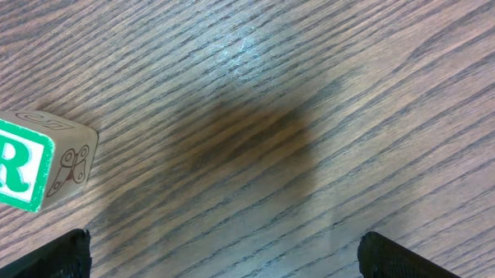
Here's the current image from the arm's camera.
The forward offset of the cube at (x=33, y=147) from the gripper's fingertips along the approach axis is 1.1 cm.
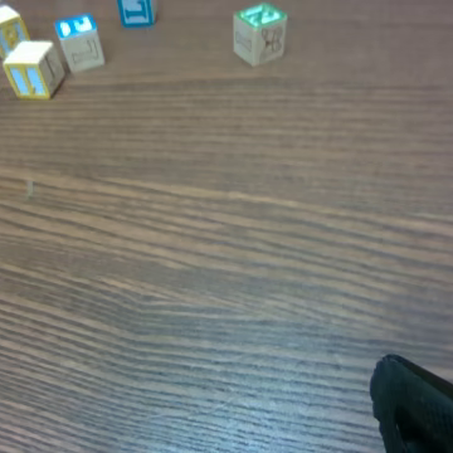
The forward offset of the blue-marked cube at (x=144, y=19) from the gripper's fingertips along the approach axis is 33.5 cm.
